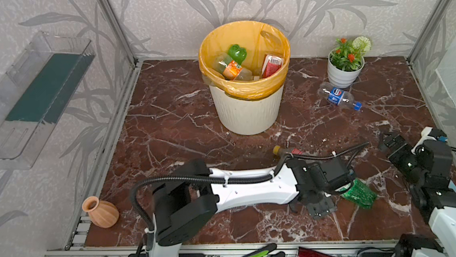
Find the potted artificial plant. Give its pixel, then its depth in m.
(346, 61), 1.036 m
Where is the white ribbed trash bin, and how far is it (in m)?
(239, 116), 0.904 m
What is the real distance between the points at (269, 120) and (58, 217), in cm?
68.1
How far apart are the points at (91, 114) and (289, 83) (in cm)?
70.9
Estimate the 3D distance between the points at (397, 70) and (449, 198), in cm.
68.9
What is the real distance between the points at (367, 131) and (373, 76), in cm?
26.8
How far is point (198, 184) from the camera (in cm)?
50.5
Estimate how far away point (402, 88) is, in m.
1.136
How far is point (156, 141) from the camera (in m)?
0.993
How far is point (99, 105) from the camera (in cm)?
104.3
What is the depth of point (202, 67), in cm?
80.7
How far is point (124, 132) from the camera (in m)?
1.015
